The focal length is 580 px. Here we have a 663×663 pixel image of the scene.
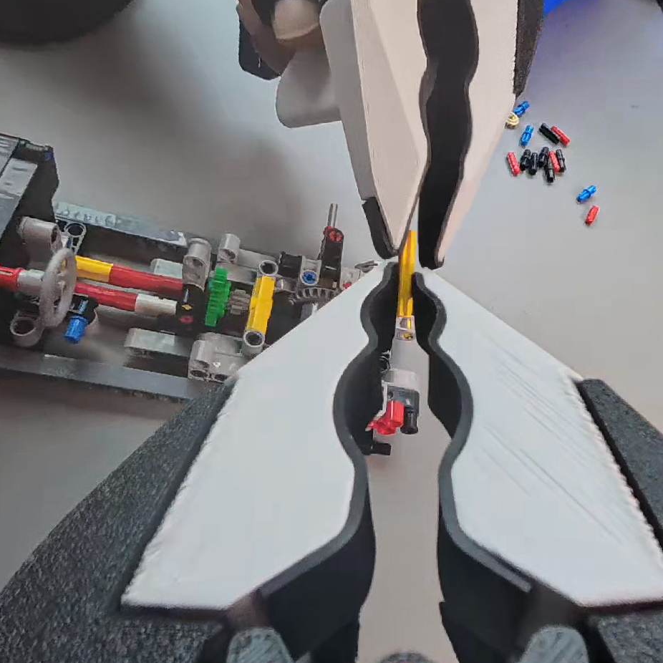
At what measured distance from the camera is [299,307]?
0.231 m

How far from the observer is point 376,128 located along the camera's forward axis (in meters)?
0.146

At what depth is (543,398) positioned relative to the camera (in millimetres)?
88

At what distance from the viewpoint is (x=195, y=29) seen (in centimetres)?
32.8

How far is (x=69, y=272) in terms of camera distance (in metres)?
0.189

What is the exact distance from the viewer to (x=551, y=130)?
0.361m

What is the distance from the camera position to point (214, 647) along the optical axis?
0.205 ft

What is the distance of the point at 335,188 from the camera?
29.6 cm

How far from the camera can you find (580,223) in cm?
33.2
